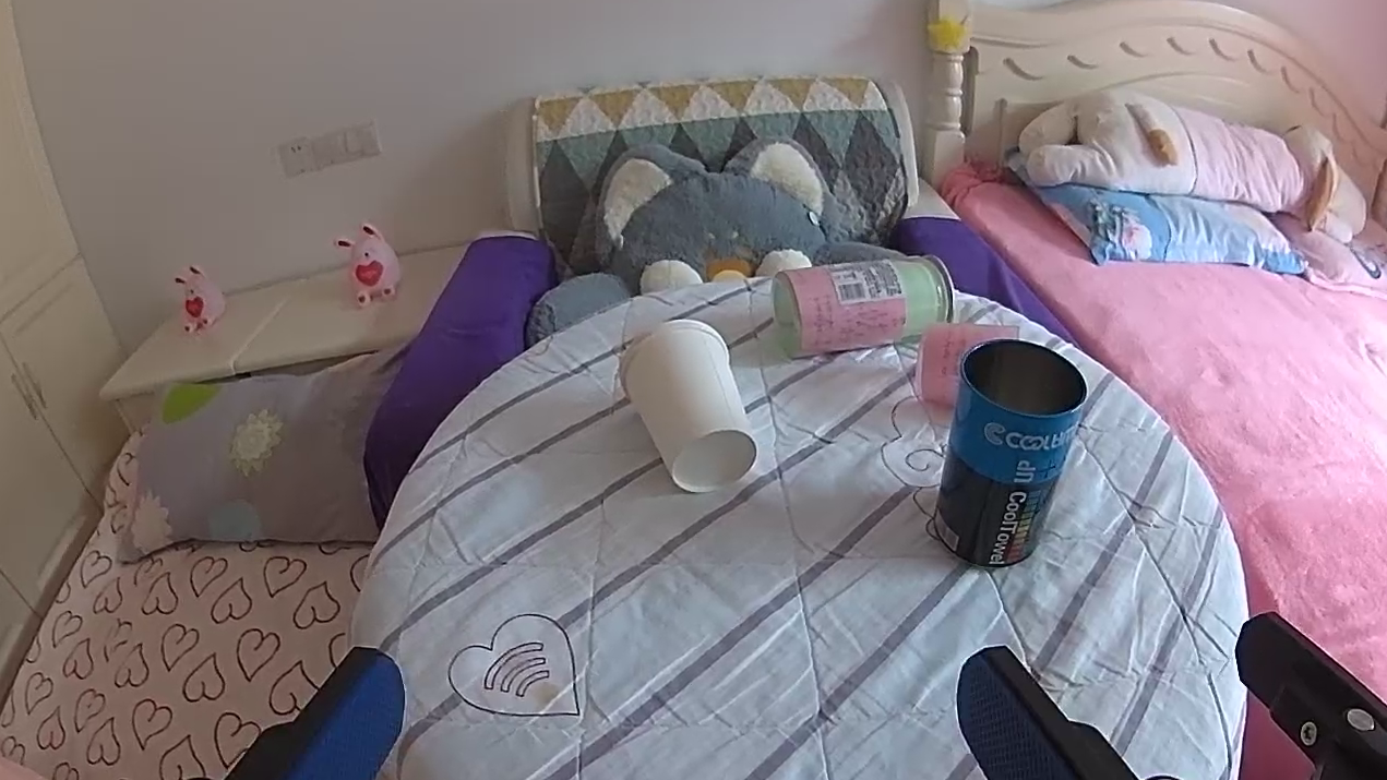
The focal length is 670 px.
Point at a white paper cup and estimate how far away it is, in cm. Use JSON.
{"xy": [689, 406], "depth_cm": 38.7}
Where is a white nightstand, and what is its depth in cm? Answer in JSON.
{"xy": [286, 331], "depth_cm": 121.9}
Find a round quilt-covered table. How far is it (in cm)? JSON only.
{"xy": [692, 723], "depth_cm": 28.9}
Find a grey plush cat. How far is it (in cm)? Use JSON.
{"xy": [714, 222], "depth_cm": 101.7}
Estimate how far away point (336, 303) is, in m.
1.272
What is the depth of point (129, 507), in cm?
100.8
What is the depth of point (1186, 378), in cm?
69.6
